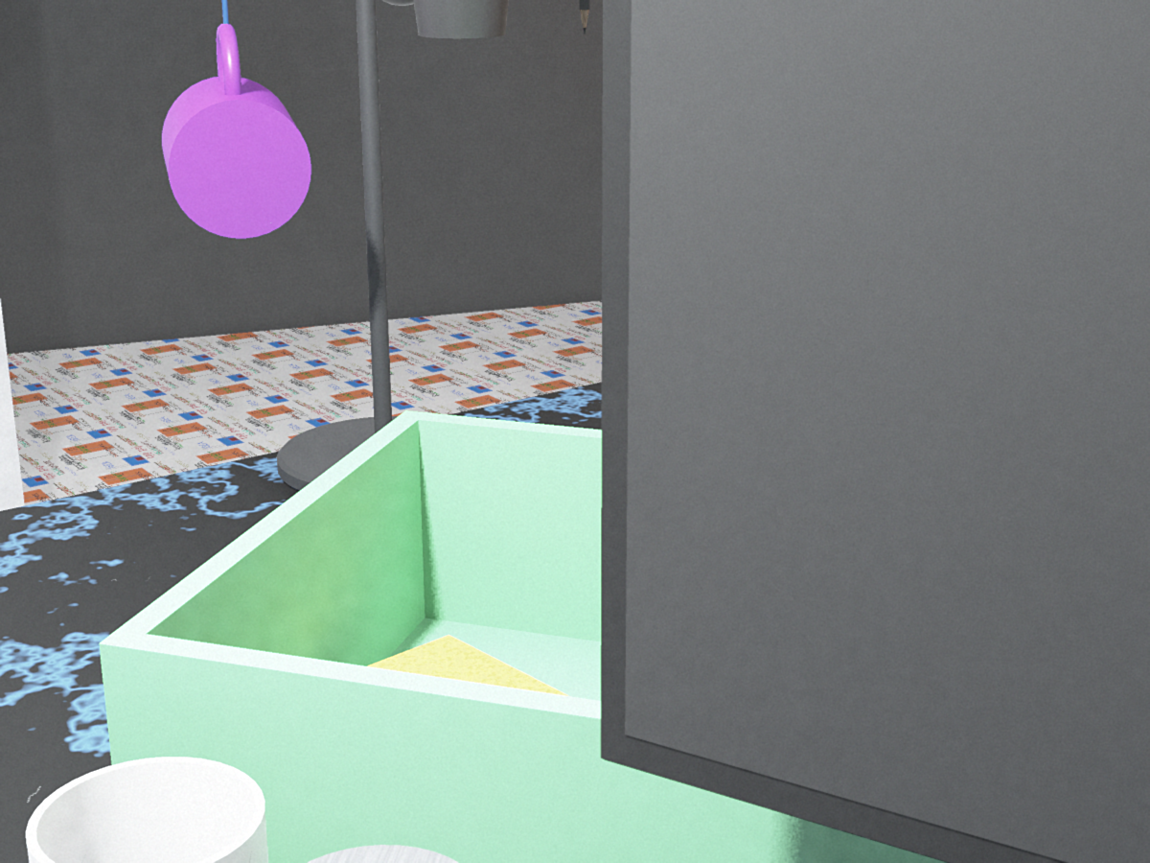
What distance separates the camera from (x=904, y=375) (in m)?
0.426

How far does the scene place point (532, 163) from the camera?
12.767 feet

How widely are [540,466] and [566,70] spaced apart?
10.163ft

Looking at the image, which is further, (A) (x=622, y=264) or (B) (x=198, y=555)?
(B) (x=198, y=555)

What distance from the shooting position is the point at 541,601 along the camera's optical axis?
0.900 m

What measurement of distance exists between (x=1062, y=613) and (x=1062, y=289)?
0.084 m

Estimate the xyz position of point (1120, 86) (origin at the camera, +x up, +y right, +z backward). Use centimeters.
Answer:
(7.9, 12.5, -37.9)

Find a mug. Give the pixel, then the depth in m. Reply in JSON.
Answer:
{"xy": [234, 151], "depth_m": 0.963}

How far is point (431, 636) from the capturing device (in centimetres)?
90.4

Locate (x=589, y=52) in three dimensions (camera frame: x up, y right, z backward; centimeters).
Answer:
(88.6, 3.5, -385.6)

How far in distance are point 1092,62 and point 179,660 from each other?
400 millimetres

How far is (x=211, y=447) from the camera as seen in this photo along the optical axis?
9.953ft

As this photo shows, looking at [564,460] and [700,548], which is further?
[564,460]

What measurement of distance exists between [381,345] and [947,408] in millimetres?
749

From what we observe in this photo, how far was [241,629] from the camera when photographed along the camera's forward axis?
0.715m

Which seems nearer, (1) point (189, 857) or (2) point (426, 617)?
(1) point (189, 857)

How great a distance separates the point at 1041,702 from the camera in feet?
1.416

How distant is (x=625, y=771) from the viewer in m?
0.579
